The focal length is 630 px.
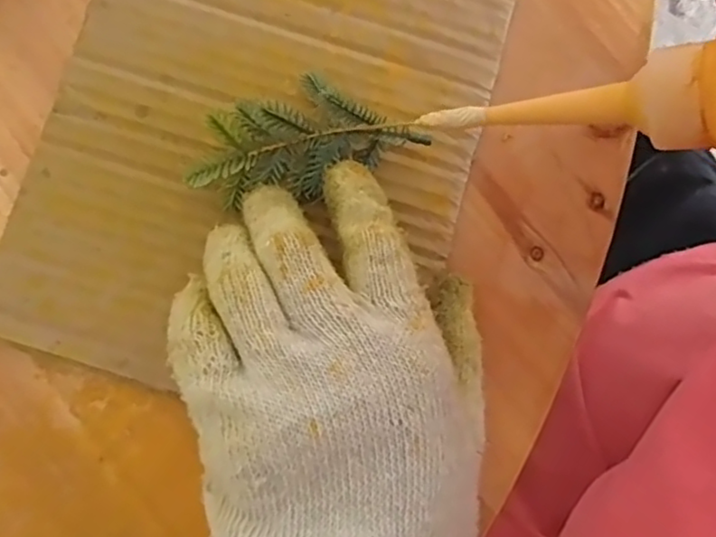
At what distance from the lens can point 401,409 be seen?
0.191 m

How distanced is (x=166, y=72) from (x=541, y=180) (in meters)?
0.162

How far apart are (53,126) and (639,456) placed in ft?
0.929

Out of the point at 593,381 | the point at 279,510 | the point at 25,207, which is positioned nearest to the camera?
the point at 279,510

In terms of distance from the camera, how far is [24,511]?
9.61 inches

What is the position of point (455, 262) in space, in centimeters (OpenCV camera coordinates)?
(4.0, -0.3, 26.3)

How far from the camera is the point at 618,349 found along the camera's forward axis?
0.370 meters

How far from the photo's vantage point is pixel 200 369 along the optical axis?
0.191m

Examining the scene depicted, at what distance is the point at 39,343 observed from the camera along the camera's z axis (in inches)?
9.54

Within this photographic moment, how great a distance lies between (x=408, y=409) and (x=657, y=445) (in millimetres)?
154

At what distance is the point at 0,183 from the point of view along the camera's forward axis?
0.250 metres

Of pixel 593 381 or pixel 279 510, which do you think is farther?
pixel 593 381

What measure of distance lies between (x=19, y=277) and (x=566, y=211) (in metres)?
0.220

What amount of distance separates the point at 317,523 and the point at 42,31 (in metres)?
0.221

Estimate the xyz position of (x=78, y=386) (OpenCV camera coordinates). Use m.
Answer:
(-0.107, 0.045, 0.249)

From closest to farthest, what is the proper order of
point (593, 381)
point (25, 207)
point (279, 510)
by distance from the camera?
point (279, 510) → point (25, 207) → point (593, 381)

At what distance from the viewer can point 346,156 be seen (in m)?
0.247

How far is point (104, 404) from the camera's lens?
24.8 centimetres

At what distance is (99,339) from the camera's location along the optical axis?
24.4 cm

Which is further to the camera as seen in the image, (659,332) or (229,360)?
(659,332)

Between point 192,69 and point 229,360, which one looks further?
point 192,69

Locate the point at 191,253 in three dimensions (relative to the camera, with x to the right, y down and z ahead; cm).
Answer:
(-6.5, -0.6, 24.8)

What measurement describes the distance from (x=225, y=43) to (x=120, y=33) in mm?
42
